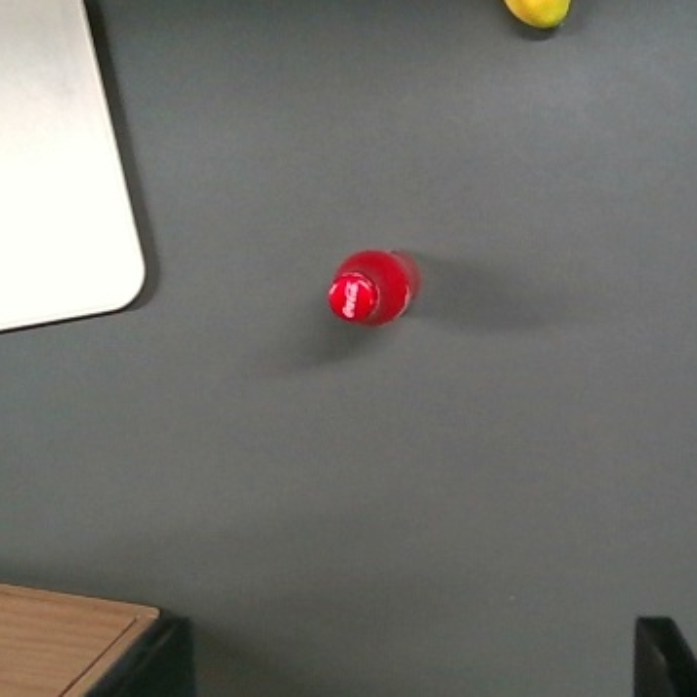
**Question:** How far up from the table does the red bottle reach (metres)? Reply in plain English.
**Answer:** I'd say 0.161m.

